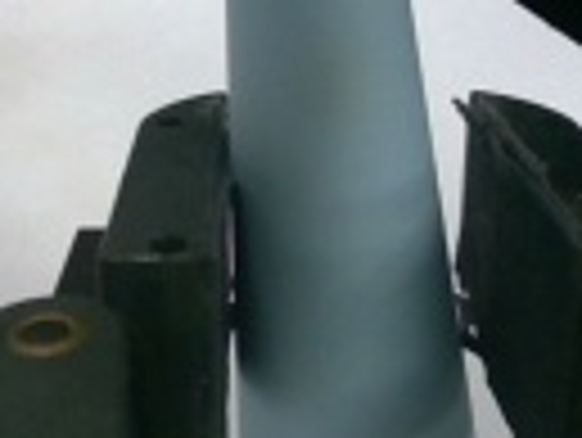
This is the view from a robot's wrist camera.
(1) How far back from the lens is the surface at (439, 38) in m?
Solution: 0.399
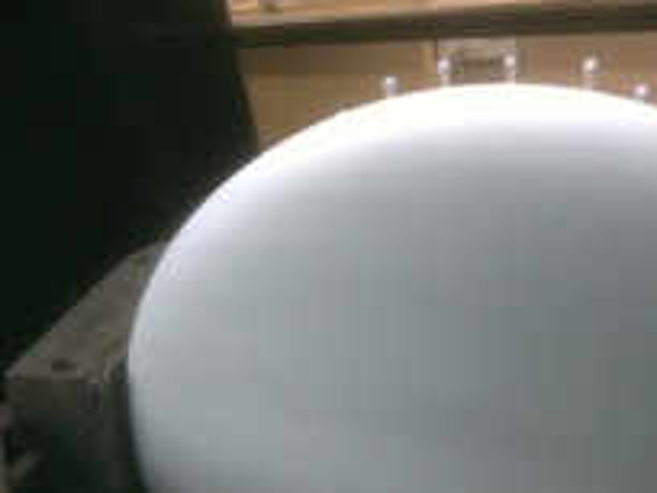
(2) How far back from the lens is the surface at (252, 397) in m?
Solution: 0.068
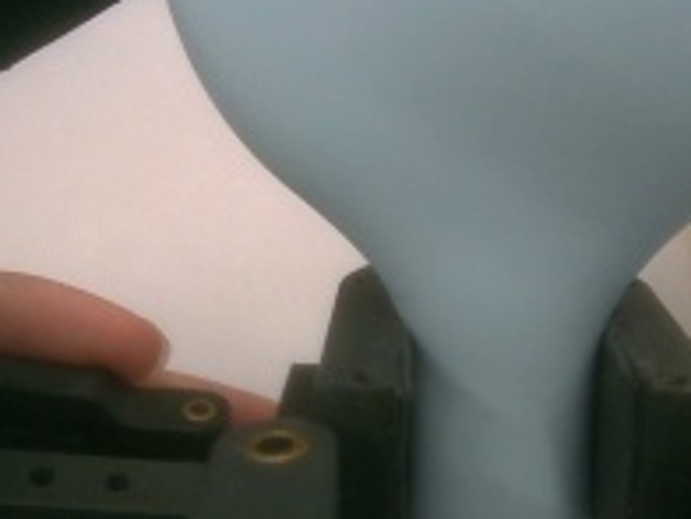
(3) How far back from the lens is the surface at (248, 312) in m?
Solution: 0.278
